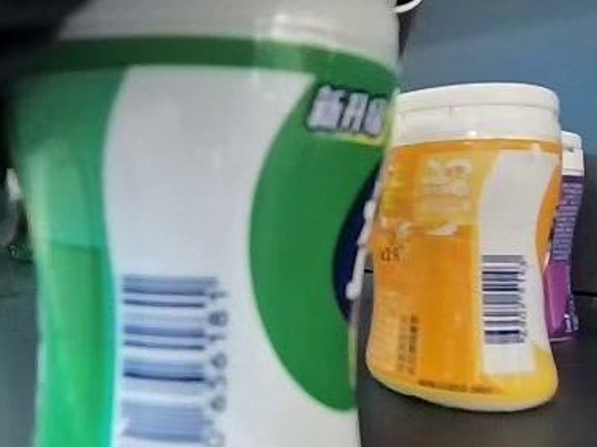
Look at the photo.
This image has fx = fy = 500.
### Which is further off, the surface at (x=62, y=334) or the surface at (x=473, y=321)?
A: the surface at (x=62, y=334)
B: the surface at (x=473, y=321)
B: the surface at (x=473, y=321)

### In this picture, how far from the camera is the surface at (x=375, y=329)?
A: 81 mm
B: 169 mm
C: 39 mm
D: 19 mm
B: 169 mm

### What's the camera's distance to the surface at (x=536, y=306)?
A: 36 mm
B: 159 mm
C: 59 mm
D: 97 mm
B: 159 mm

